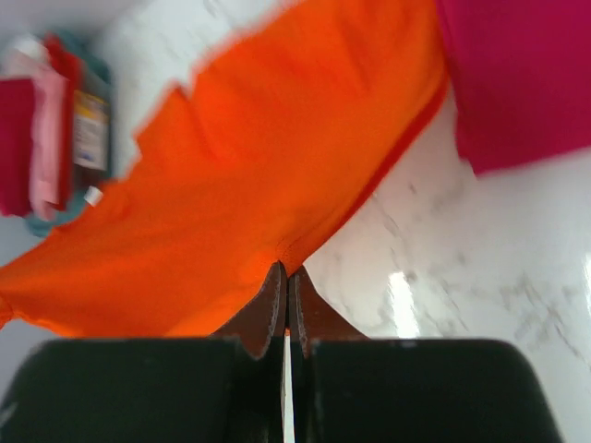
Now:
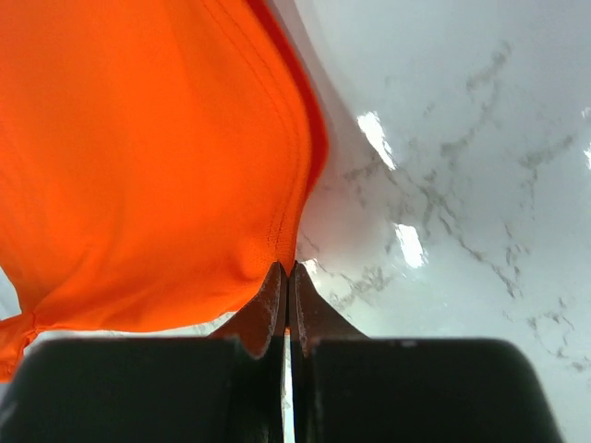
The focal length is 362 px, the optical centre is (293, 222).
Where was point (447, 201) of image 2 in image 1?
[561, 317]
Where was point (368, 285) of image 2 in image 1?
hidden
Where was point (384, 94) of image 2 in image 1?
[536, 256]
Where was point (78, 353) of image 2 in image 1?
on the gripper
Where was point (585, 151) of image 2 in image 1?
out of view
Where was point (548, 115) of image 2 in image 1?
out of view
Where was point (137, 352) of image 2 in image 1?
on the gripper
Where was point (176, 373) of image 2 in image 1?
on the gripper
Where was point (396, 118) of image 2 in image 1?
[540, 269]
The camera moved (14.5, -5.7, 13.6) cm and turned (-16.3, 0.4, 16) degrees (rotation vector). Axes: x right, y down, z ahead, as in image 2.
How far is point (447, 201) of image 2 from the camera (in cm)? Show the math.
Same point in image 1: (561, 317)
Lens distortion: small
With the camera's turn undone = (561, 317) rotated by (16.3, -0.4, -16) degrees = (557, 137)
Parallax in x = 557 − 447 = 110 px
Pixels from centre = 557 − 293 = 264 px
Depth = (focal length × move right − pixels from centre × move ahead) / parallax = (362 × 14.5 − 264 × 13.6) / 110 = (5249 − 3590.4) / 110 = 1658.6 / 110 = 15.1 cm
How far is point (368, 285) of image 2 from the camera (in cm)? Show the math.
Same point in image 1: hidden, so can't triangulate
Depth ≈ 18.1 cm
